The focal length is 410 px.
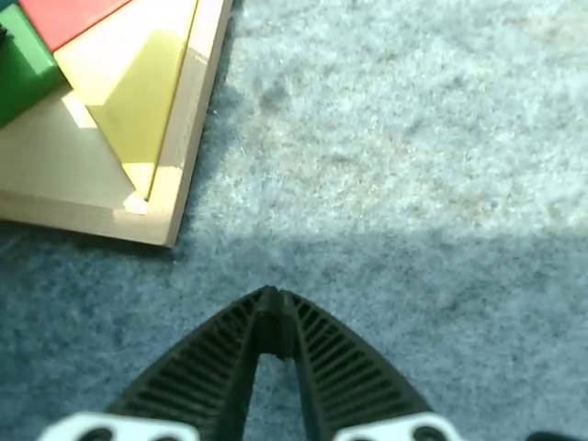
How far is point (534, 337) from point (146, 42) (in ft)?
0.55

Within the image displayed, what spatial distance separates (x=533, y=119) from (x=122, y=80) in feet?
0.48

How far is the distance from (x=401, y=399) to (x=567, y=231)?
3.64 inches

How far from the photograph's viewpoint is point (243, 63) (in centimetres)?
15.7

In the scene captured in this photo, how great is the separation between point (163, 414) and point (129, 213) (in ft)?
0.26

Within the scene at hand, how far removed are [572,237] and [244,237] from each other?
0.362ft

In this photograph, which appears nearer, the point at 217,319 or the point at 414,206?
the point at 217,319

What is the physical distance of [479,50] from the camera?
0.500ft

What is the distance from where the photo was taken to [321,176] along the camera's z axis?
0.481ft

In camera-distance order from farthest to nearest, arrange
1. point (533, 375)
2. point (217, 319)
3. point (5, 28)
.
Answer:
1. point (5, 28)
2. point (533, 375)
3. point (217, 319)

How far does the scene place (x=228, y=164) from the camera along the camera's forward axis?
149 mm

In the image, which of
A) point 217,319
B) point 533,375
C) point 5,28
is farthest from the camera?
point 5,28

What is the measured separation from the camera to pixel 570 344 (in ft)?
0.43

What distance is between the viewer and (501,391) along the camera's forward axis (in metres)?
0.13

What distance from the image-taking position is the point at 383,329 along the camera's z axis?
0.14 metres

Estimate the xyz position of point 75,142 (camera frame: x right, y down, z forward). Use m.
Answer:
(-0.083, -0.028, 0.150)

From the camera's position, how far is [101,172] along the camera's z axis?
14.7 cm

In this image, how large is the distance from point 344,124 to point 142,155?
7.1 cm

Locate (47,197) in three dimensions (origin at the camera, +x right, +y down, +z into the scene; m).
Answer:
(-0.091, -0.008, 0.147)

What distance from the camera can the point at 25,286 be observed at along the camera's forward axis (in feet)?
0.48

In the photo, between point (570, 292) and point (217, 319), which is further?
point (570, 292)

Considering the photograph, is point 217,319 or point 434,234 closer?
point 217,319

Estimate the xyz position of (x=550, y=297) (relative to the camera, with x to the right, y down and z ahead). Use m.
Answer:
(0.080, 0.025, 0.135)
